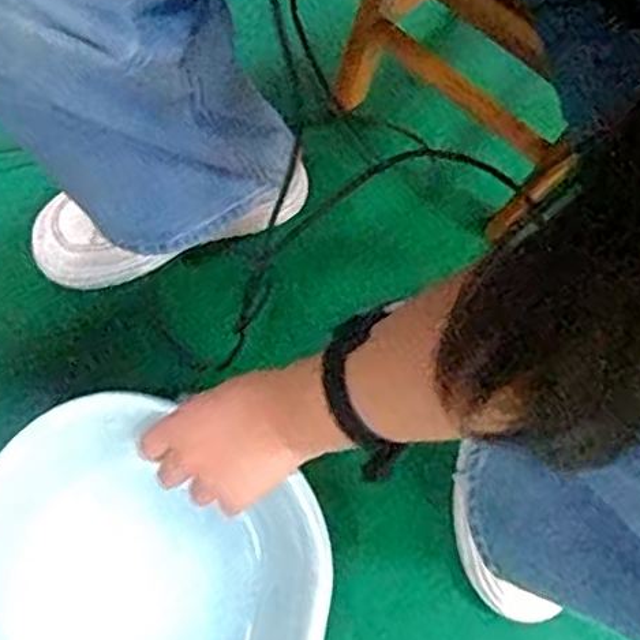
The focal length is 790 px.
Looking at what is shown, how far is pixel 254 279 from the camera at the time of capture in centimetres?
81.3

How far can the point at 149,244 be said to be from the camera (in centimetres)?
66.1

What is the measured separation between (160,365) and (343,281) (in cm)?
19.9

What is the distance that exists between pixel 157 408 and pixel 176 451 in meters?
0.058

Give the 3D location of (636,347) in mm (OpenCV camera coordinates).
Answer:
(122, 7, 326)

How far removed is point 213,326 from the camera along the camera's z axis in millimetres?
810

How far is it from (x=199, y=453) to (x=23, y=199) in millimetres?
376

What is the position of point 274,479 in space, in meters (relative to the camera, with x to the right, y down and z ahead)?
(-0.031, 0.097, 0.543)

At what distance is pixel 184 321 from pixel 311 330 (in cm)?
12.8

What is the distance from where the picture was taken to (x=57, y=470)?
604 millimetres

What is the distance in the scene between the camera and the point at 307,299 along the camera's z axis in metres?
0.810

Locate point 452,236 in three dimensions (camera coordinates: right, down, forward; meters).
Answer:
(0.133, -0.090, 0.817)

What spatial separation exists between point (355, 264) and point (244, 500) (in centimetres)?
33.0

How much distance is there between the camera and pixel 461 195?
32.27 inches

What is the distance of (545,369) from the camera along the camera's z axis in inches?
13.36

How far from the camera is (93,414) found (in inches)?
22.99

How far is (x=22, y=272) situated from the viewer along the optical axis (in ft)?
2.532
